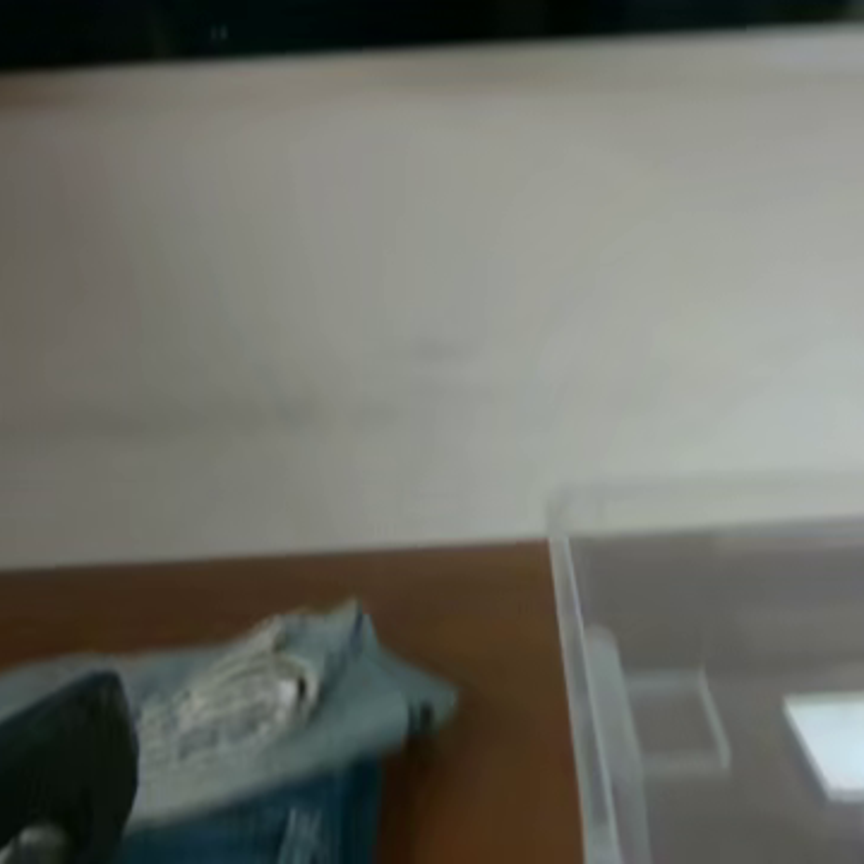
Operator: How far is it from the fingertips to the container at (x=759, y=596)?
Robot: Distance is 41.1cm.
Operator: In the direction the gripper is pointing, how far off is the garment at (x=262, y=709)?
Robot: 18.1cm along the approach axis.
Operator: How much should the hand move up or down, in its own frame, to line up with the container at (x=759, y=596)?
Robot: Shift 22.5cm down.
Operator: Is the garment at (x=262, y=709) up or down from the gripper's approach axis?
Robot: Move the gripper down.
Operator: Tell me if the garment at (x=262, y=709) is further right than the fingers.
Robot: No
